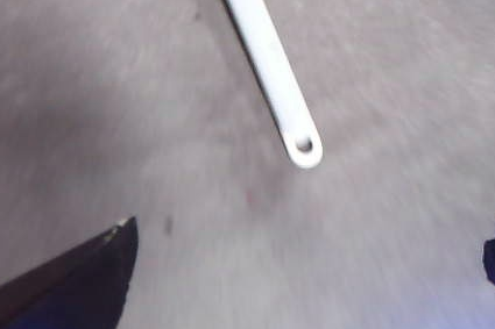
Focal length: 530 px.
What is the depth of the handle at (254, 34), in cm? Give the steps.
Real size ≈ 1.9 cm
Endpoints: (242, 39), (274, 26)
Size in pixels = √((274 - 242)² + (39 - 26)²) = 35 px
Distance = focal length × real size / size in pixels = 530 × 1.9 / 35 = 28.8 cm
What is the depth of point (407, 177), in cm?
31.2
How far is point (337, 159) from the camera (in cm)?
30.2
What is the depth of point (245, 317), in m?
0.256
